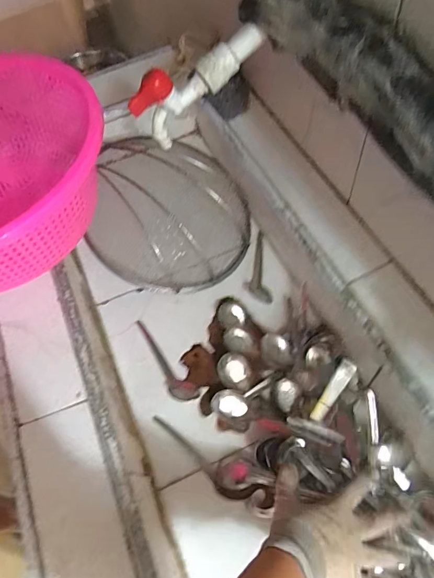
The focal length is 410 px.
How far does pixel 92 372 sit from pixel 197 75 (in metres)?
0.374

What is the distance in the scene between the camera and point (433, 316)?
1.551ft

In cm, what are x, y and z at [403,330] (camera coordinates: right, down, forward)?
(21.6, 4.7, 47.2)

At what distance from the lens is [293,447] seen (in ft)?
1.679

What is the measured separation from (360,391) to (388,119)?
0.355 meters

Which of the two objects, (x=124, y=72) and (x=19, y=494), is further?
(x=124, y=72)

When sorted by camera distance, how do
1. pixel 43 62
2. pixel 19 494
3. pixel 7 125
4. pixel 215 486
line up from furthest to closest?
1. pixel 7 125
2. pixel 43 62
3. pixel 215 486
4. pixel 19 494

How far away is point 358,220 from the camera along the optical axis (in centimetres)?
55.2

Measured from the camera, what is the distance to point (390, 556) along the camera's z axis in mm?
439

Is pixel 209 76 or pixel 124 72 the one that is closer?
pixel 209 76

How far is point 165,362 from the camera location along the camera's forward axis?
2.010ft

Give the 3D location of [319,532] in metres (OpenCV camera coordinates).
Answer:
(0.104, 0.247, 0.416)

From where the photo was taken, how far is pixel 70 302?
0.559 m

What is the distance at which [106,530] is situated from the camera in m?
0.422

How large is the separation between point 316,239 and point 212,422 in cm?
28.7

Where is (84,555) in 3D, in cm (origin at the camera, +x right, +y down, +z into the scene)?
(-13.0, 26.3, 40.3)

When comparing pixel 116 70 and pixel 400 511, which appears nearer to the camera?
pixel 400 511

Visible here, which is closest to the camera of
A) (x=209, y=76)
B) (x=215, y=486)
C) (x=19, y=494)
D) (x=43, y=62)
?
(x=19, y=494)

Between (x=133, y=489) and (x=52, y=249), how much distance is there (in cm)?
30.4

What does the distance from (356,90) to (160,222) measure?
347 mm

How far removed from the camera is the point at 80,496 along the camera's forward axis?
0.439 m

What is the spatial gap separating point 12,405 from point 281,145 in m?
0.524

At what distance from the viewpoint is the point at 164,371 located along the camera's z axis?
0.607 metres
